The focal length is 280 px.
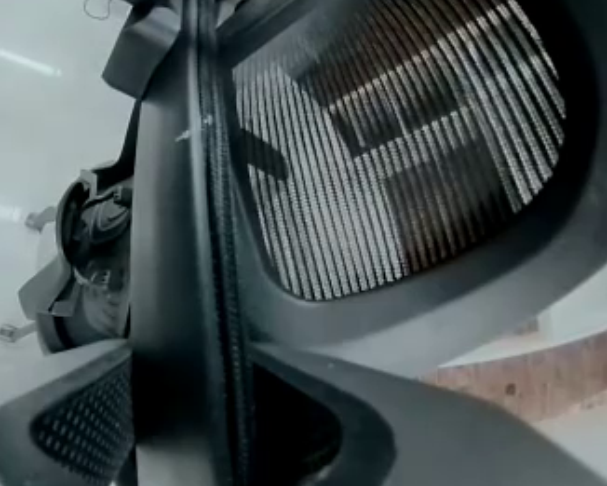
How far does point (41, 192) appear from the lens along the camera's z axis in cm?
69.9

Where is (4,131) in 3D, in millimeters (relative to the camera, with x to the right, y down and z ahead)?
(-1043, -395, 570)

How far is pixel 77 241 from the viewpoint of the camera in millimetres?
251

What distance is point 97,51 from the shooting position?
0.944 metres

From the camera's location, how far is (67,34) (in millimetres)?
801

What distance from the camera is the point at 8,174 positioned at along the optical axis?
587 mm

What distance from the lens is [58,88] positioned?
0.763 m

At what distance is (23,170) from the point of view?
2.088ft

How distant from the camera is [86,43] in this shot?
0.891 meters

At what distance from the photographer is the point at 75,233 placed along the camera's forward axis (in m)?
0.256
